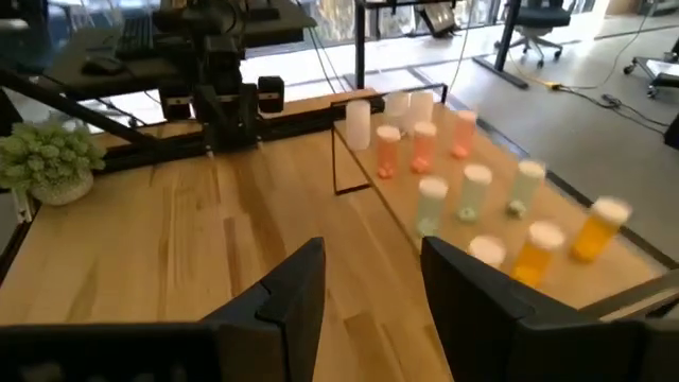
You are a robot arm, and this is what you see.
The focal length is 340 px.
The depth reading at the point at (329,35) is 366 centimeters.
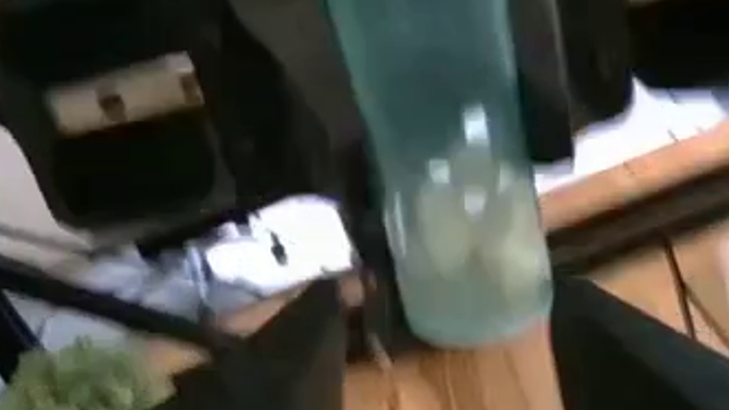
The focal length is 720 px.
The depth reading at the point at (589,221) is 69 centimeters.
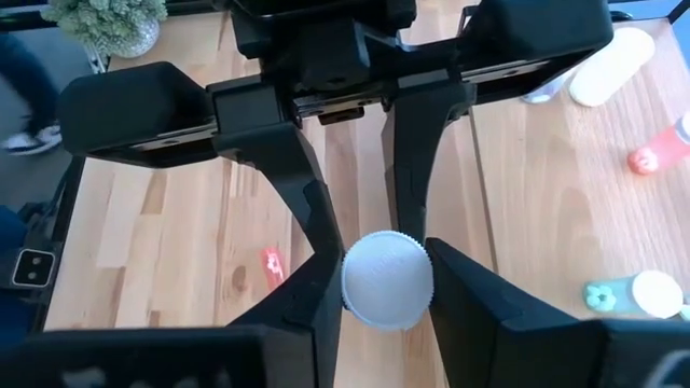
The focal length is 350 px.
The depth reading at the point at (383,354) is 40 centimeters.
